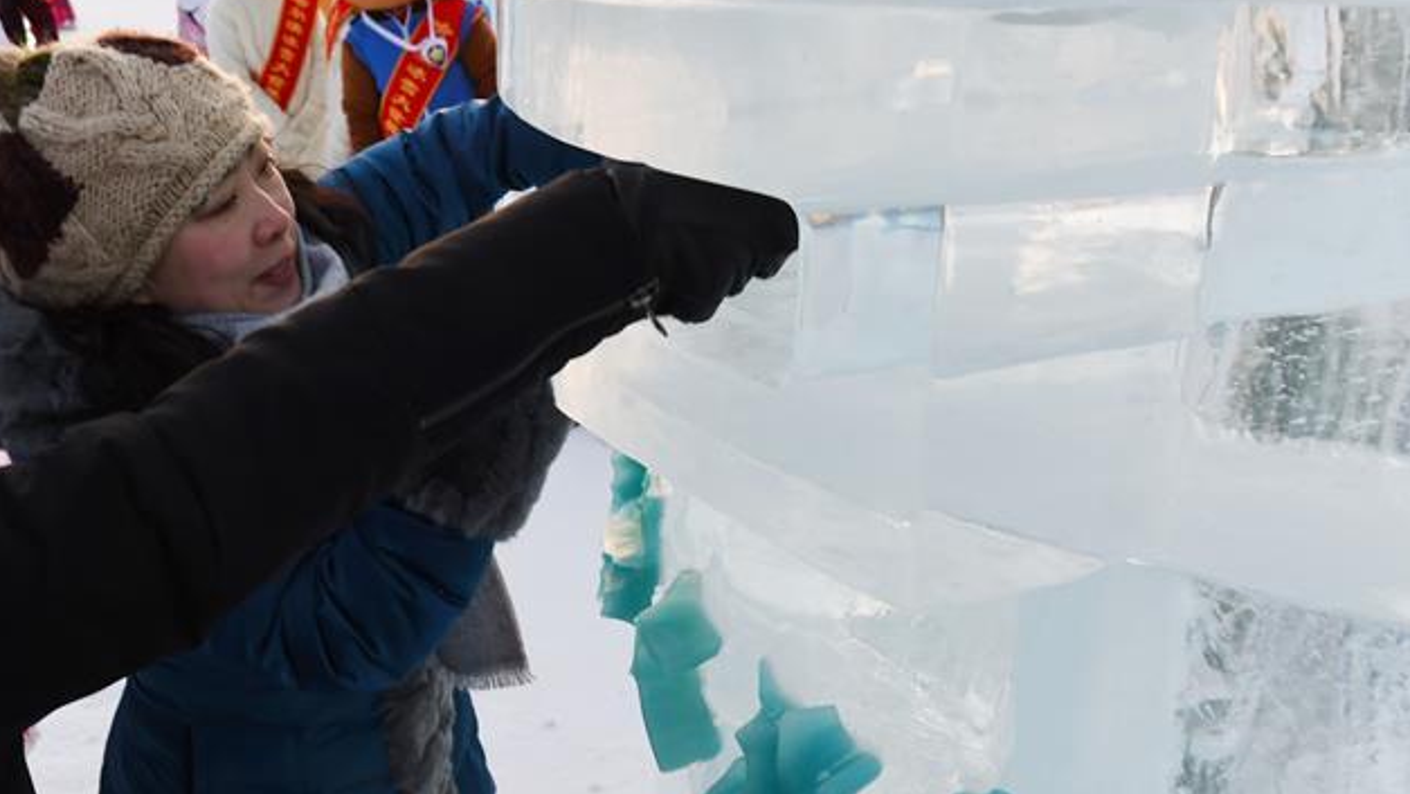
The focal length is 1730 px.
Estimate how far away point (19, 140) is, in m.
1.76
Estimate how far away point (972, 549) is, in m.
1.10
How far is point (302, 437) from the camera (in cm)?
110.8
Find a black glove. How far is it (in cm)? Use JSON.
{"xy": [702, 237], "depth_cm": 112.9}
